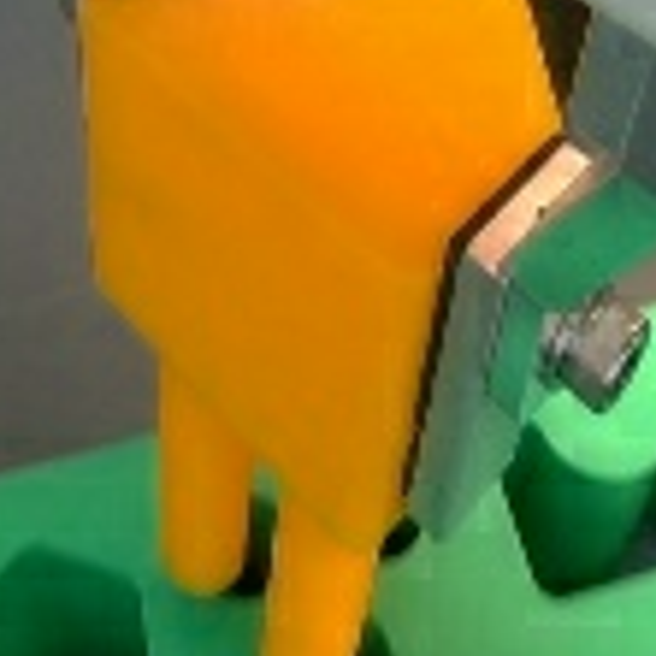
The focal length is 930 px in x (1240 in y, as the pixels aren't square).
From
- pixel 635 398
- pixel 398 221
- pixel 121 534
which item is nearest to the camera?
pixel 398 221

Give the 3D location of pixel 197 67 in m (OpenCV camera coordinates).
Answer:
(-0.019, -0.028, 0.135)

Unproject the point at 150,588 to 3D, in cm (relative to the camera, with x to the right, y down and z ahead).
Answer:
(-4.1, 4.5, 20.7)

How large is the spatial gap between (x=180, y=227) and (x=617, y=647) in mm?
123

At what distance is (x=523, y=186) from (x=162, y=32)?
0.053 m

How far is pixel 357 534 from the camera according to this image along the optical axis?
0.466ft

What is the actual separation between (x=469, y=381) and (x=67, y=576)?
0.128 meters

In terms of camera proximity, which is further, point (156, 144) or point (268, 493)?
point (268, 493)

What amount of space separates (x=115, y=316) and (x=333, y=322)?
19.8 centimetres

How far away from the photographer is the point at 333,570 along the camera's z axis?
162mm

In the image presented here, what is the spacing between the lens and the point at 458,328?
4.84 inches

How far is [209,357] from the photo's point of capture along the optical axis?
0.495 ft

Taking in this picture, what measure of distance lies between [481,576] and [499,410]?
0.300 feet

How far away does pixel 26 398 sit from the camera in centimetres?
29.5

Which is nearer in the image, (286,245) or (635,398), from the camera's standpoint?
(286,245)

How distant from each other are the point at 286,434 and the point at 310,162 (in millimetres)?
33

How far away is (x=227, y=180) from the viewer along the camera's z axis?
13.6cm

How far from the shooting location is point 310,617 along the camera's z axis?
0.545 feet

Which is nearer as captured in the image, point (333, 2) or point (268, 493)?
point (333, 2)

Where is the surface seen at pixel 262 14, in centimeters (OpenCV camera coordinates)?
(-1.0, -3.4, 14.2)

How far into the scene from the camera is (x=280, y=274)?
5.28 inches

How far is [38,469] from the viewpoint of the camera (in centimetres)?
22.2

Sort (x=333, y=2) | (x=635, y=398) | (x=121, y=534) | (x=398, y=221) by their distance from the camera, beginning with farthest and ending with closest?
(x=635, y=398)
(x=121, y=534)
(x=333, y=2)
(x=398, y=221)
